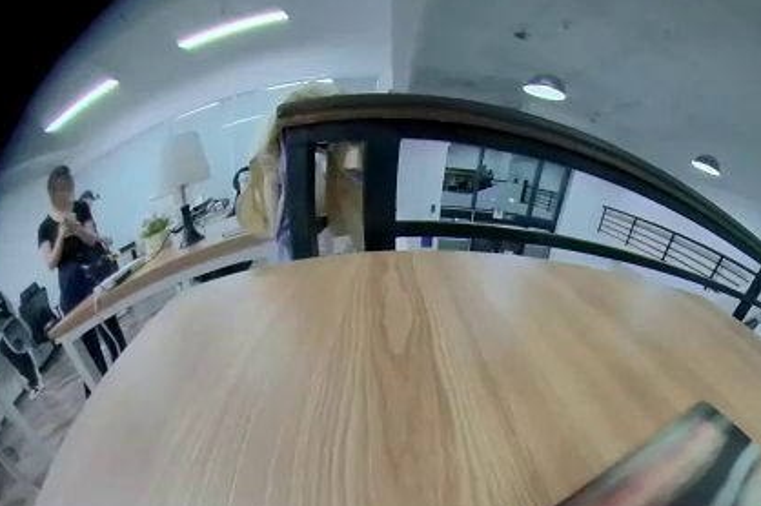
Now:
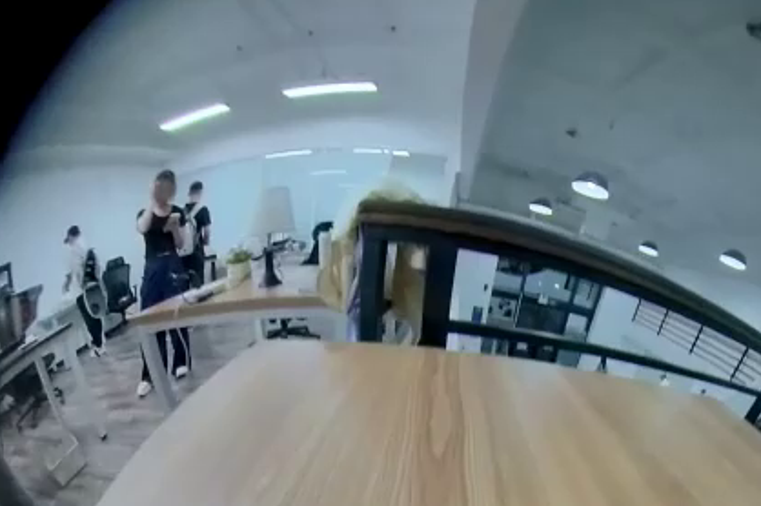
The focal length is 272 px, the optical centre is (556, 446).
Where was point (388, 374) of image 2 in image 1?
[329, 279]
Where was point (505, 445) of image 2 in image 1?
[485, 332]
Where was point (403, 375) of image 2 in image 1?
[346, 278]
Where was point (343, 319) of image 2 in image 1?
[273, 247]
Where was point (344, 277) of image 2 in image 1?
[269, 199]
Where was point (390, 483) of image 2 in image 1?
[337, 392]
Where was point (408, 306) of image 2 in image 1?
[346, 219]
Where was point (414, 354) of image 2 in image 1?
[358, 258]
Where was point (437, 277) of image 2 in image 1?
[378, 176]
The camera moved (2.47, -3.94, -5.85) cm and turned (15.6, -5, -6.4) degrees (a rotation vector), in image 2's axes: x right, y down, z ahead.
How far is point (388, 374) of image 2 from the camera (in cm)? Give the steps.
Same point in image 1: (329, 279)
Lens distortion: too large to triangulate
Estimated depth ≈ 36.5 cm
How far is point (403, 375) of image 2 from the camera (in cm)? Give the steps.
Same point in image 1: (346, 278)
Lens distortion: too large to triangulate
Estimated depth ≈ 37.2 cm
